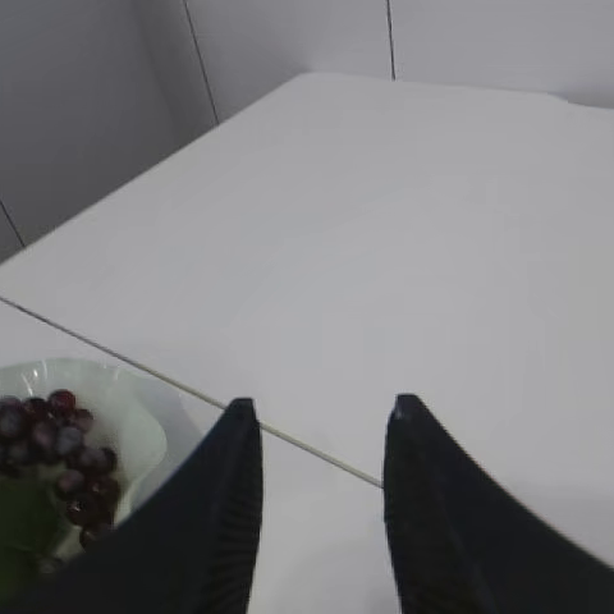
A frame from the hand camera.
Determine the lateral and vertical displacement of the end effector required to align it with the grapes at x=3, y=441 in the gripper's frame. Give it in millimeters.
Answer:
Go 208 mm to the left and 200 mm down.
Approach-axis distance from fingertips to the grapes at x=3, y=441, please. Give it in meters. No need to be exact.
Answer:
0.25 m along the approach axis.
